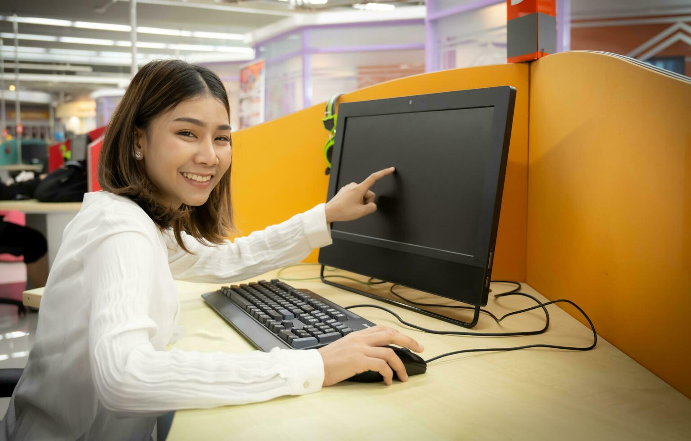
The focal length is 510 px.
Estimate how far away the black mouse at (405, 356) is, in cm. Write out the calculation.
Opposite edges: (346, 379), (426, 370)
Actual size ≈ 10.2 cm
Size in pixels = √((426 - 346)² + (379 - 370)²) = 81 px
Distance = focal length × actual size / size in pixels = 510 × 10.2 / 81 = 64.2 cm
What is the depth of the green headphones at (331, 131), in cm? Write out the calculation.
Opposite edges: (337, 94), (325, 173)
Actual size ≈ 21.3 cm
Size in pixels = √((337 - 325)² + (173 - 94)²) = 80 px
Distance = focal length × actual size / size in pixels = 510 × 21.3 / 80 = 135.8 cm
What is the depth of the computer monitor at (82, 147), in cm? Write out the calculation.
Opposite edges: (81, 134), (80, 161)
Actual size ≈ 15.9 cm
Size in pixels = √((81 - 80)² + (161 - 134)²) = 27 px
Distance = focal length × actual size / size in pixels = 510 × 15.9 / 27 = 300.3 cm
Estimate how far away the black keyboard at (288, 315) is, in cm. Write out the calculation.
Opposite edges: (203, 295), (373, 325)
Actual size ≈ 28.3 cm
Size in pixels = √((373 - 203)² + (325 - 295)²) = 173 px
Distance = focal length × actual size / size in pixels = 510 × 28.3 / 173 = 83.4 cm
